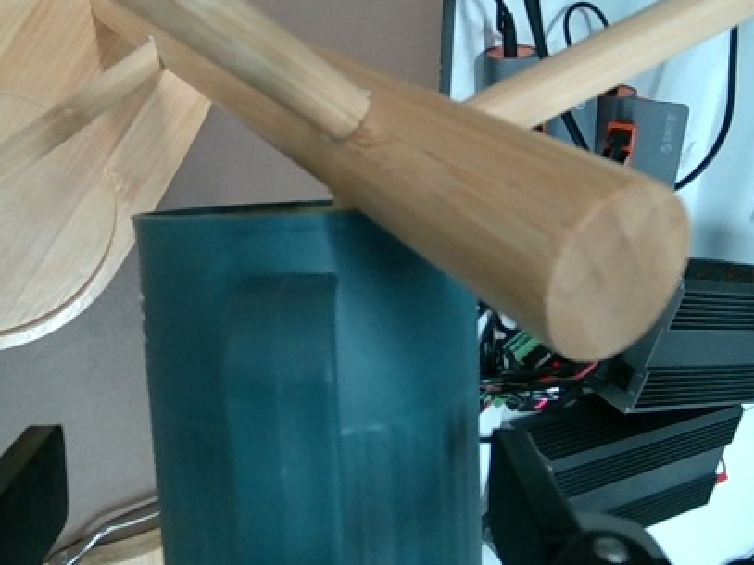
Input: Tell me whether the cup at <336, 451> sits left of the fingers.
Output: No.
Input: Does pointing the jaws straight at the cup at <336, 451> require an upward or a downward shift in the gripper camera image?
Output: Up.
